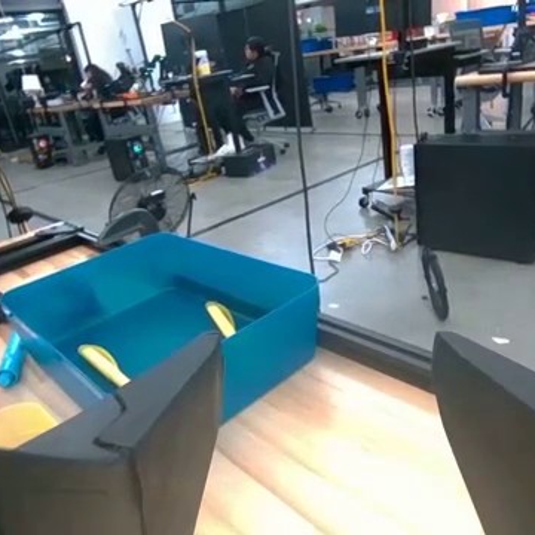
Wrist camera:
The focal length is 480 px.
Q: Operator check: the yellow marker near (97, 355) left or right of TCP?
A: left
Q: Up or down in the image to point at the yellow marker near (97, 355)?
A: down
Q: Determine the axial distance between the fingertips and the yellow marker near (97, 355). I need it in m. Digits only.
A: 0.276
